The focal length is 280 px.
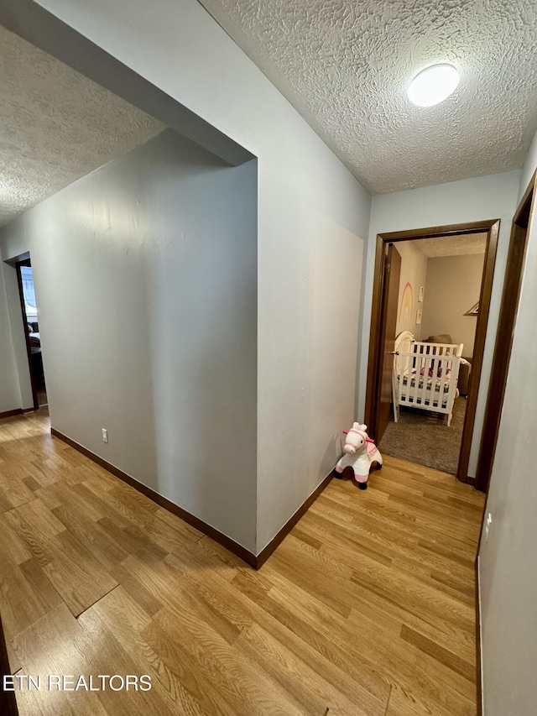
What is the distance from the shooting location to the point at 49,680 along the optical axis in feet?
3.51

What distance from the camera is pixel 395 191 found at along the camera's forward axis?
231cm

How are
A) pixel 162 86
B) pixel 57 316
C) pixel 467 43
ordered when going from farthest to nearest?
1. pixel 57 316
2. pixel 467 43
3. pixel 162 86

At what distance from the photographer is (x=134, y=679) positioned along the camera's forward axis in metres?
1.08

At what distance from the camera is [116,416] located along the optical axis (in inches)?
87.8

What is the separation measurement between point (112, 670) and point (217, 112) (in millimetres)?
2208

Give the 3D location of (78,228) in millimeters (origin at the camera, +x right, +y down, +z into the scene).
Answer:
(-1491, -1014, 2164)

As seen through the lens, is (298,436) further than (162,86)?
Yes

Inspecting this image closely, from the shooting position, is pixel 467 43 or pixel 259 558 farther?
pixel 259 558

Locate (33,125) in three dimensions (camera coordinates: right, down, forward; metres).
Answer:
(-1.27, -1.26, 1.49)

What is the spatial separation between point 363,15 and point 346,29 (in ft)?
0.22

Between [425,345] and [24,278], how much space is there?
750 centimetres

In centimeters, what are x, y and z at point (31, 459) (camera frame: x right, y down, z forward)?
(-222, 95, 259)

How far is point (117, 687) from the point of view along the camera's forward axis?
105cm

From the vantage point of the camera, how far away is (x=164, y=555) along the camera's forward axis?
1.62 metres

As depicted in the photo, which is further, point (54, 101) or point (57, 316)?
point (57, 316)

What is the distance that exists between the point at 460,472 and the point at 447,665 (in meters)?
1.52

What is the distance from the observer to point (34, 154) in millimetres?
1758

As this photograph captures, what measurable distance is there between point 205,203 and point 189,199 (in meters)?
0.13

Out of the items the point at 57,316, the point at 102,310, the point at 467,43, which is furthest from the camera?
the point at 57,316

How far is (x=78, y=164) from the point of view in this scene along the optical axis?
6.14 ft

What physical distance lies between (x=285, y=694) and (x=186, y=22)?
7.83 ft

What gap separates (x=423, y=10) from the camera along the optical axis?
91 centimetres
